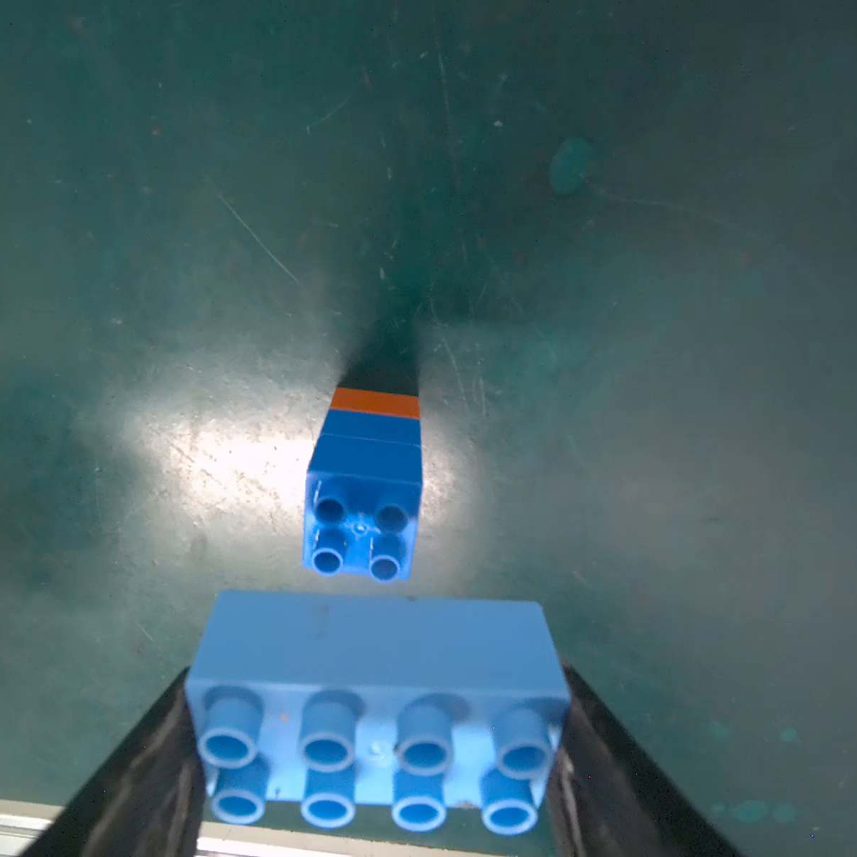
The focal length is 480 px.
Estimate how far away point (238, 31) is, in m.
0.147
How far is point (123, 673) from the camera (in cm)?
24.7
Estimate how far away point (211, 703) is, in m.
0.080
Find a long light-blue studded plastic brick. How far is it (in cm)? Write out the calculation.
Location: (397, 703)
Opposite edges: (190, 707), (562, 720)
Size in the image = sqrt((562 - 190)**2 + (720 - 707)**2) = 372 px
True size ~ 6.3 cm
Distance from the camera = focal length * true size / size in the image = 480 * 6.3 / 372 = 8.1 cm
